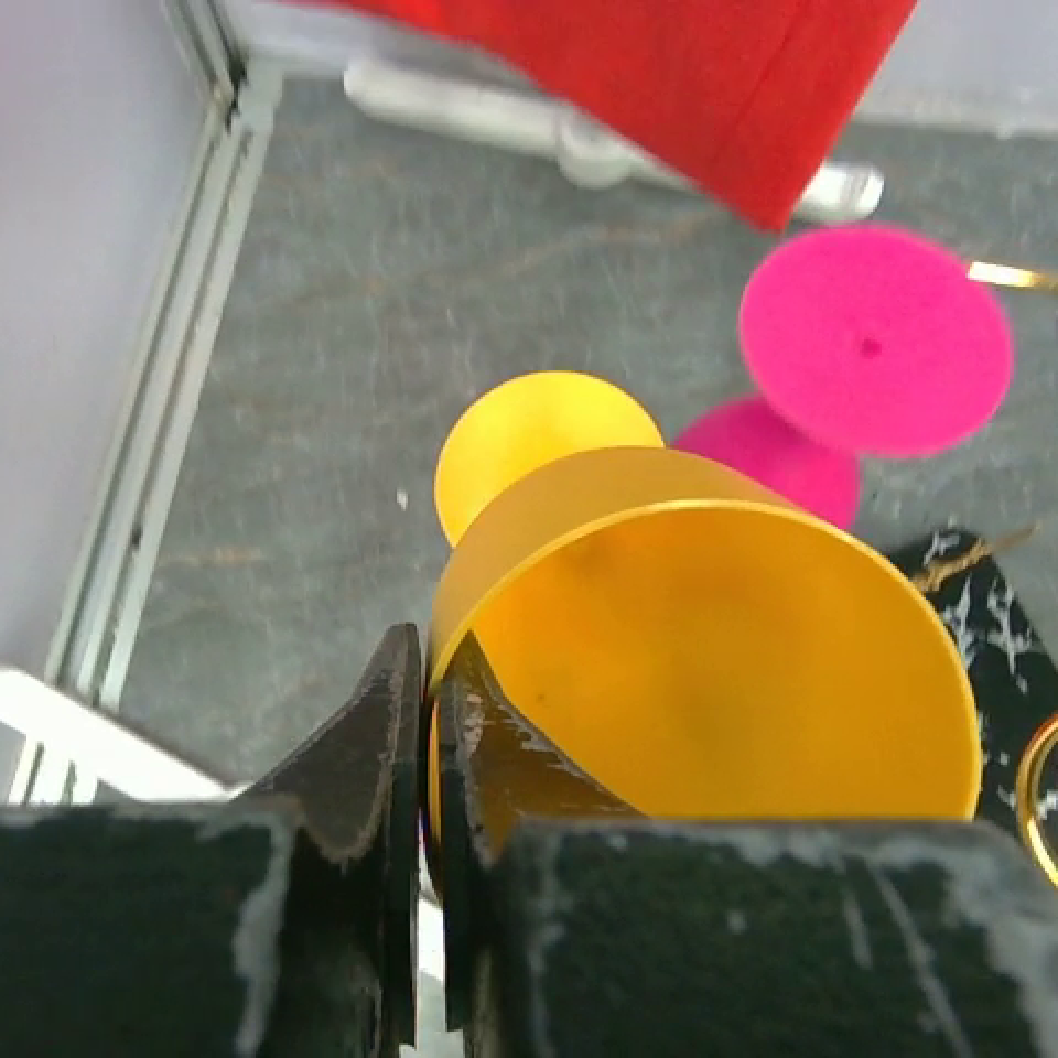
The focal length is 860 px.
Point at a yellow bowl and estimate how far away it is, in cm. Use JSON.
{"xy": [728, 660], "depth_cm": 17.6}
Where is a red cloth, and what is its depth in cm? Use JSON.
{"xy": [737, 89], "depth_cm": 34.3}
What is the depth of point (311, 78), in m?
0.652
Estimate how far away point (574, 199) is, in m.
0.601
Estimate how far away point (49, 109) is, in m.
0.493
